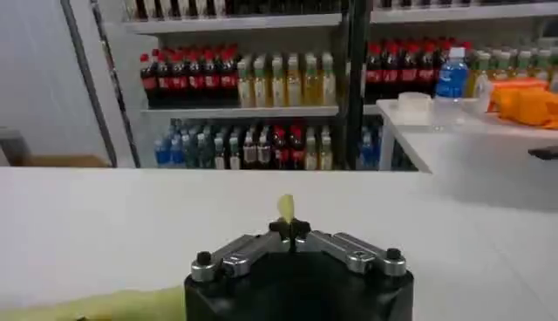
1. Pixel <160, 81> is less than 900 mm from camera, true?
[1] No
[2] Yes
1
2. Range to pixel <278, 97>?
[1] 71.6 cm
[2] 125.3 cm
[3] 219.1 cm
2
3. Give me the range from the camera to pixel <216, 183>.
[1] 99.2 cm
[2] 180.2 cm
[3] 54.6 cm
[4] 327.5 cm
3
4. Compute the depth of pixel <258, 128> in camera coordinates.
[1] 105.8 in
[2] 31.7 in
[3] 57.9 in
3
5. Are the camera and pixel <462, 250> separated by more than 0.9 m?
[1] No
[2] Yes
1
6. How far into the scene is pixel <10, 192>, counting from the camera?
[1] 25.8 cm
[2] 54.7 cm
2
